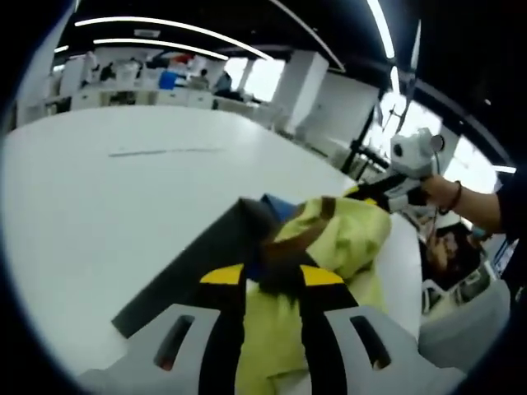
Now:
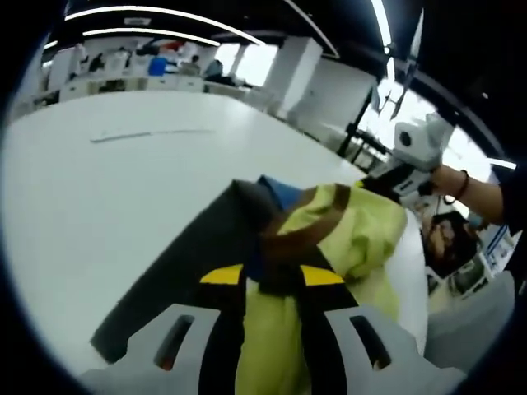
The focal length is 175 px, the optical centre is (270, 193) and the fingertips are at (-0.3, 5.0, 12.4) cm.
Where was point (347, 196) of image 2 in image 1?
[333, 206]
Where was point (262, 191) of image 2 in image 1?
[264, 208]
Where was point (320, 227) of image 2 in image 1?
[309, 234]
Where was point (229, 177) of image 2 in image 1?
[236, 195]
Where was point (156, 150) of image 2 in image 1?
[171, 167]
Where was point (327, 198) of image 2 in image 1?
[315, 210]
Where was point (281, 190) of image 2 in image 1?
[280, 207]
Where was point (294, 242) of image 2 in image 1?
[287, 247]
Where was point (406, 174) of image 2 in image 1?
[398, 182]
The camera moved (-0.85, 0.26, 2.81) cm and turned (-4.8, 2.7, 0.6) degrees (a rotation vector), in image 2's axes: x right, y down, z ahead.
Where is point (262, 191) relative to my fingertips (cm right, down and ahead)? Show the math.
In image 1: (264, 208)
Lens distortion: small
Without the rotation = (264, 208) rotated by (4.8, -2.7, -0.6) degrees = (256, 193)
Parallax in x = 256 - 262 = -6 px, too small to triangulate
Depth by eye ≈ 19.9 cm
Right of the camera = (x - centre x) × depth / focal length = (262 - 270) × 19.9 / 175 = -0.9 cm
Down from the camera = (y - centre y) × depth / focal length = (191 - 193) × 19.9 / 175 = -0.2 cm
Offset = (right, down, depth) - fingertips = (-0.9, -0.2, 19.9) - (-0.3, 5.0, 12.4) = (-0.6, -5.2, 7.5) cm
Between the fingers? no
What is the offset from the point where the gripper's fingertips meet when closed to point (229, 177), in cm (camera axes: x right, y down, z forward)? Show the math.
In image 1: (236, 195)
Lens distortion: small
Without the rotation = (236, 195) rotated by (4.8, -2.7, -0.6) degrees = (227, 181)
Parallax in y = 181 - 177 = 4 px, too small to triangulate
Depth by eye ≈ 24.1 cm
Right of the camera = (x - centre x) × depth / focal length = (229 - 270) × 24.1 / 175 = -5.6 cm
Down from the camera = (y - centre y) × depth / focal length = (177 - 193) × 24.1 / 175 = -2.2 cm
Offset = (right, down, depth) - fingertips = (-5.6, -2.2, 24.1) - (-0.3, 5.0, 12.4) = (-5.3, -7.2, 11.7) cm
Between the fingers? no
